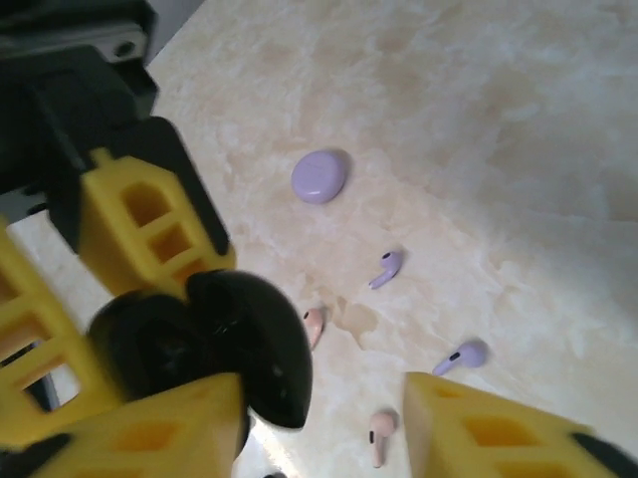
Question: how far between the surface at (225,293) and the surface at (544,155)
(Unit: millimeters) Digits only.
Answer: 279

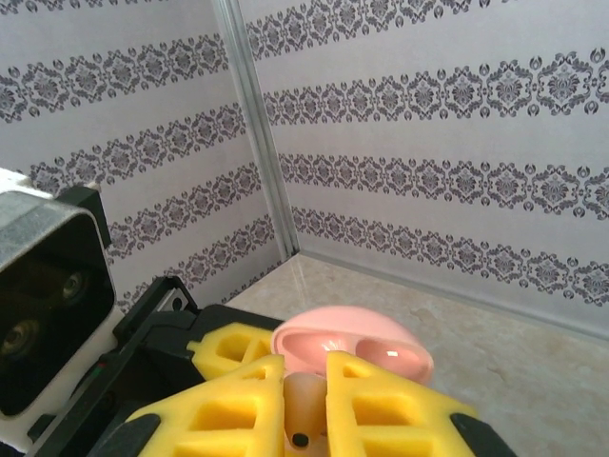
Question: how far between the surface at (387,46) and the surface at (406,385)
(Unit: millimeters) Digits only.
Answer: 596

